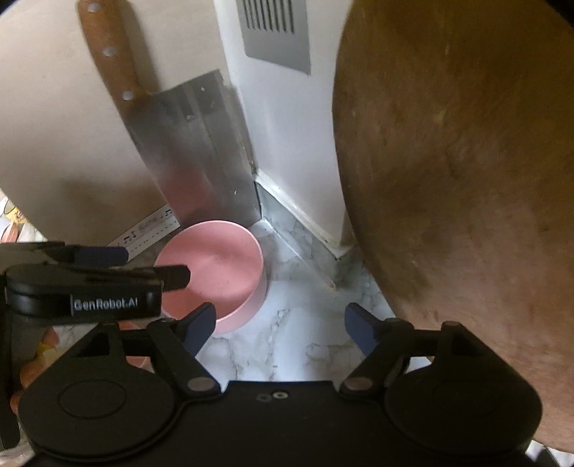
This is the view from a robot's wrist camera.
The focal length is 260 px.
Input: Compute the norm of the vector from the point at [107, 202] to the point at [266, 102]. Answer in cm.
Output: around 19.0 centimetres
Input: Give me the depth of the point at [453, 274]. Answer in cm.
Output: around 14.5 centimetres
Input: Checking: how far is the point at [386, 377] from the point at [83, 136] in cm?
Output: around 26.7 centimetres
Input: Relative to the camera, is the point at [83, 136] nearer than the point at [257, 402]?
Output: no
Input: I need to know which is nearer the camera, the point at [266, 102] or the point at [485, 272].
Output: the point at [485, 272]
